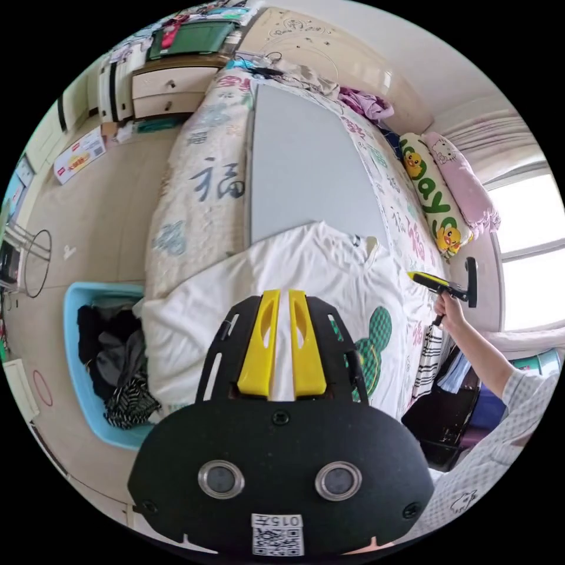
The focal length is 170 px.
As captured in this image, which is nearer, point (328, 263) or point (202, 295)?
point (202, 295)

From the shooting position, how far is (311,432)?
0.135 feet

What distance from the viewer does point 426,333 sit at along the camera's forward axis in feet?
1.902

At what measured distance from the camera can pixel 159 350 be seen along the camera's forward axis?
209 millimetres

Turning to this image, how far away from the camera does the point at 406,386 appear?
1.583ft

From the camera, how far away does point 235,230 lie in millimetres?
276

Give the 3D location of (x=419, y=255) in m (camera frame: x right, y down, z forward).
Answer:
(0.649, -0.157, 0.627)

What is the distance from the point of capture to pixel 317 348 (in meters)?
0.078

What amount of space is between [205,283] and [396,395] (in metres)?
0.676

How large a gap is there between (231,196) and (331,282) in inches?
10.22

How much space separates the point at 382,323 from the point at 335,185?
39.8 cm

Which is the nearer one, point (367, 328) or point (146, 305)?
point (146, 305)

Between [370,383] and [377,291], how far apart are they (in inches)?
9.54

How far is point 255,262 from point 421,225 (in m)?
1.068

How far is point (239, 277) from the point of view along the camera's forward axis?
265 mm

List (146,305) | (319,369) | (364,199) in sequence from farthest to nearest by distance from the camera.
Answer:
(364,199), (146,305), (319,369)

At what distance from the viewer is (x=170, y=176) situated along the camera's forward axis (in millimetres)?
245

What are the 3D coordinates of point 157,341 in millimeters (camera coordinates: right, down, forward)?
(-203, 84, 211)

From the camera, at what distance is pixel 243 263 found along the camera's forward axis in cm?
26.9

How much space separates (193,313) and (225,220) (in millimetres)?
170

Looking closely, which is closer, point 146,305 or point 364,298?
point 146,305

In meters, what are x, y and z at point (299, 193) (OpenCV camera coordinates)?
(0.033, -0.207, 0.327)

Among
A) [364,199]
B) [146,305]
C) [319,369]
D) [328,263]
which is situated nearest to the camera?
[319,369]
